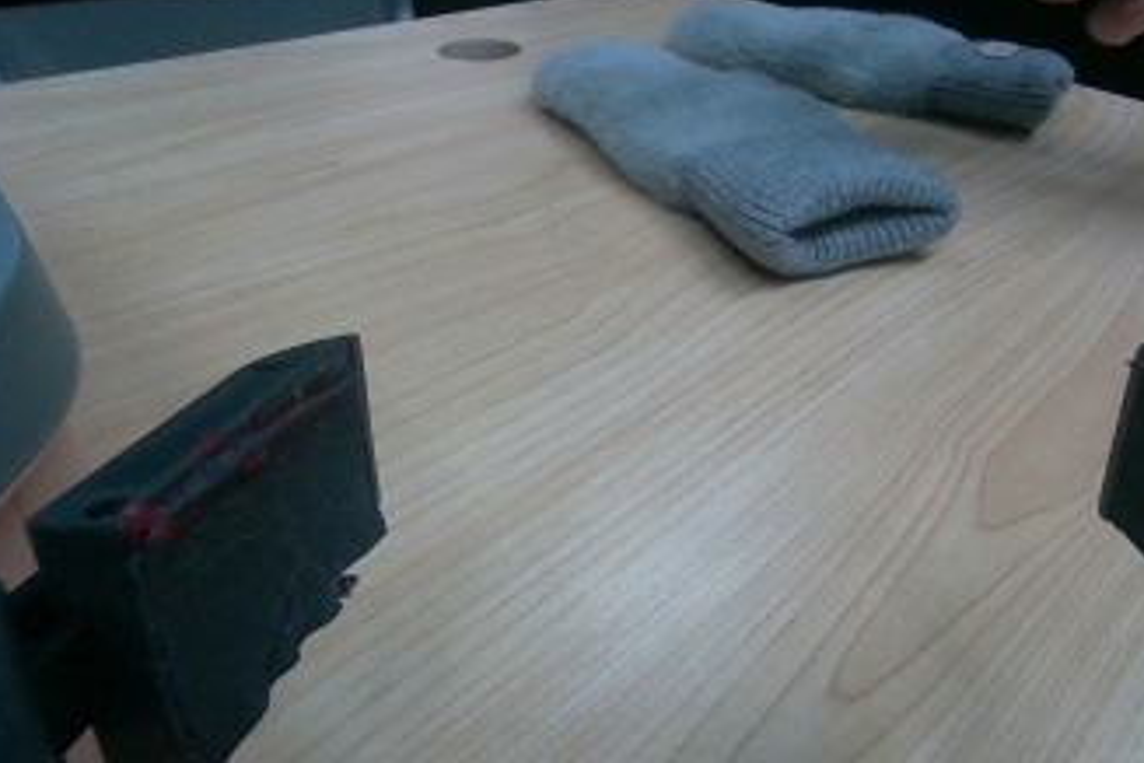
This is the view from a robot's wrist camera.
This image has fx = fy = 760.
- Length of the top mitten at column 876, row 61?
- 21.0 cm
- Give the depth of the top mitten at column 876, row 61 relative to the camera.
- 39.6 cm
